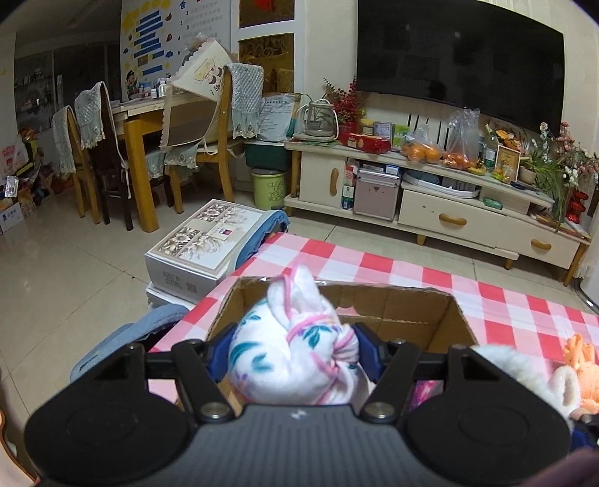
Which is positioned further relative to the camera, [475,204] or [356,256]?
[475,204]

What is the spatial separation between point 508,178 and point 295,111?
1.167m

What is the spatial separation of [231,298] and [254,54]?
5.852ft

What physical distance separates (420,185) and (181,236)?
1.065 m

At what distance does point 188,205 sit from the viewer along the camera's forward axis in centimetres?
167.1

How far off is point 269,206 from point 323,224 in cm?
35.2

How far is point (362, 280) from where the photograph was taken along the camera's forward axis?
15.99 inches

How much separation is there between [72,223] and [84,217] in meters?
0.108

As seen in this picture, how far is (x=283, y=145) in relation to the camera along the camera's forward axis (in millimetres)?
1321

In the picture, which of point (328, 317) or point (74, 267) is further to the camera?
point (74, 267)

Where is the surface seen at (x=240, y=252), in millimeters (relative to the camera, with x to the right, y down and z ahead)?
(-95, -16, 457)

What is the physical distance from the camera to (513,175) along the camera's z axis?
97.9 cm

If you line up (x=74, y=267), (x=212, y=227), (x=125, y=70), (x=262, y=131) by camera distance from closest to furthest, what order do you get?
(x=212, y=227)
(x=74, y=267)
(x=262, y=131)
(x=125, y=70)

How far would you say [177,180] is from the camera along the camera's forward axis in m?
1.516

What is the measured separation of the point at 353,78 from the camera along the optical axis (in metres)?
1.238

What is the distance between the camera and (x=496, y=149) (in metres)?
1.030

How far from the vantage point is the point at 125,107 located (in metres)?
1.023

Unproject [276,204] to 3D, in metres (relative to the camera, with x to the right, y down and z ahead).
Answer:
(-0.126, -0.326, 1.566)

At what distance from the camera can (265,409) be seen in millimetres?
58

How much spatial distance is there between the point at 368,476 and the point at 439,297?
0.718ft

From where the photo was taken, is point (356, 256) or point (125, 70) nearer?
point (356, 256)

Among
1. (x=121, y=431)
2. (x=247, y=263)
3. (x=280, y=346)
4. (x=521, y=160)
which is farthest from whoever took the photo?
(x=521, y=160)

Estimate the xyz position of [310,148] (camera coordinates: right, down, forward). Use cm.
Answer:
(6.1, -54.6, 126.8)
